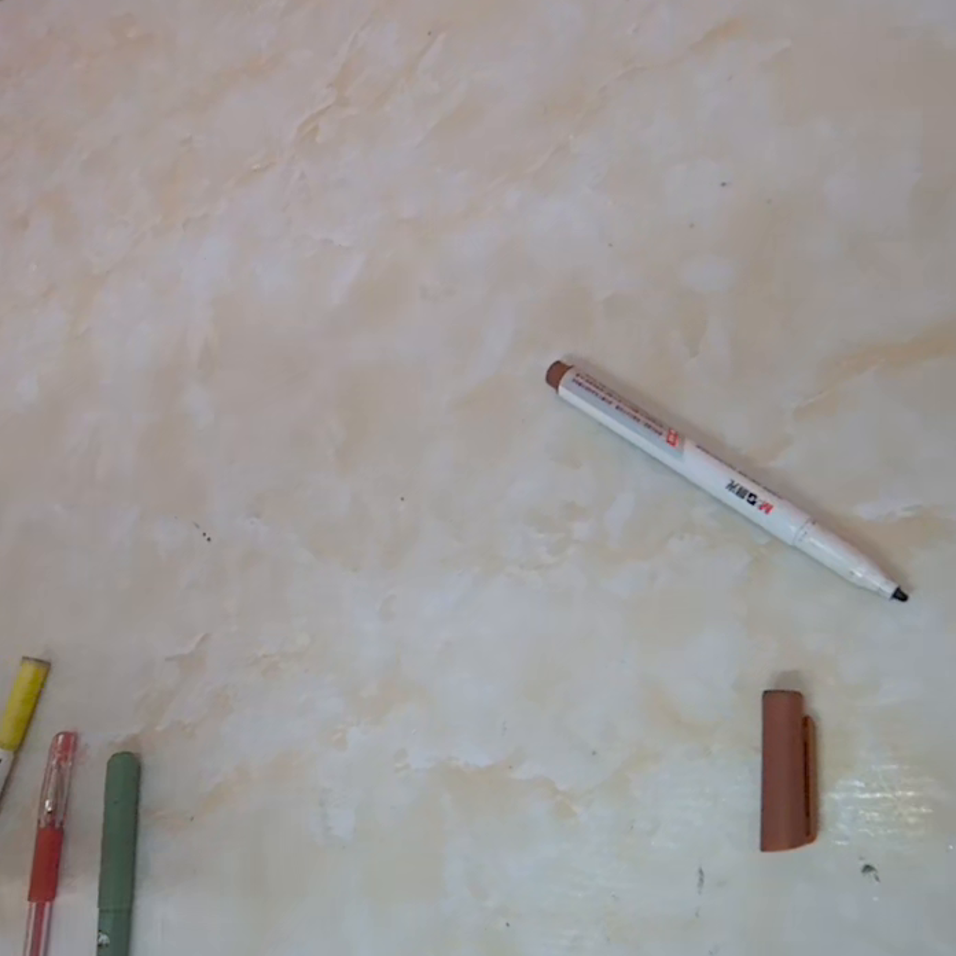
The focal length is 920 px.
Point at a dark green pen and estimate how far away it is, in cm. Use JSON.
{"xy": [116, 896], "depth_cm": 37.4}
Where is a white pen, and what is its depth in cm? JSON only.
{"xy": [574, 386], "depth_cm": 31.6}
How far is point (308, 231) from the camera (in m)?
0.409
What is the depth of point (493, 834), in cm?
30.7
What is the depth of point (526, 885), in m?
0.298
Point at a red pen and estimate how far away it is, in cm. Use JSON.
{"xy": [61, 753], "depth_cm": 41.4}
